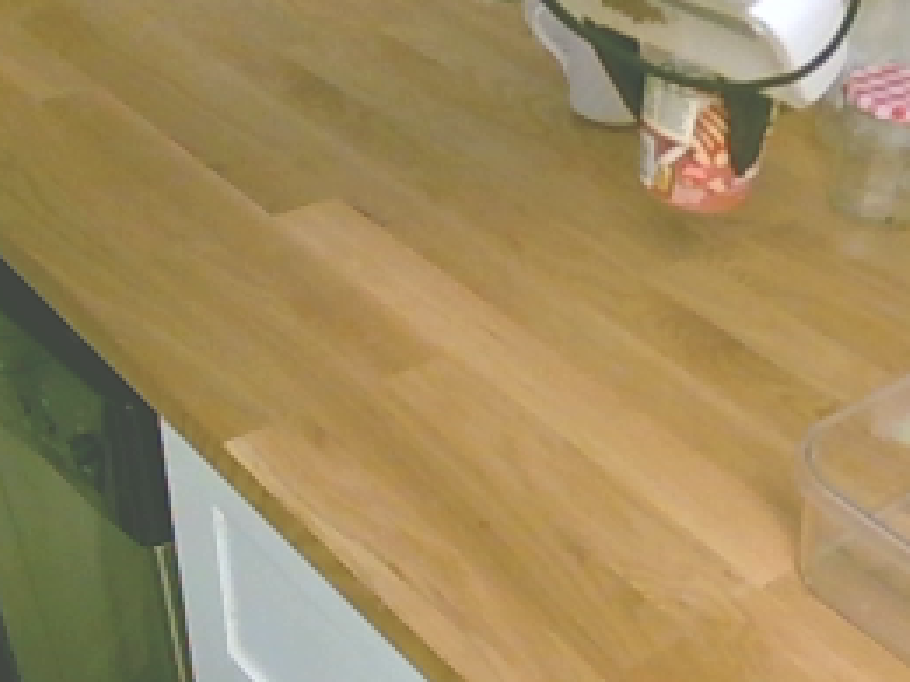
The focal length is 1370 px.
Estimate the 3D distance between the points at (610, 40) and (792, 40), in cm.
15.5
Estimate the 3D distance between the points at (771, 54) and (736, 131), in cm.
9.6
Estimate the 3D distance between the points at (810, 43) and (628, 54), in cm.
15.0
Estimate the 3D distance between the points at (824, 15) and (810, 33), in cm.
1.1
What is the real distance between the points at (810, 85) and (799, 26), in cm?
3.7
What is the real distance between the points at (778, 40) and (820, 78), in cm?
3.7
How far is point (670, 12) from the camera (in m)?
0.677
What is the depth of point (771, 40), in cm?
64.1
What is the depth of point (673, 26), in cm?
68.5
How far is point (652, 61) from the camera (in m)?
0.778
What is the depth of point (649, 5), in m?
0.683
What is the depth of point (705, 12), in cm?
65.8
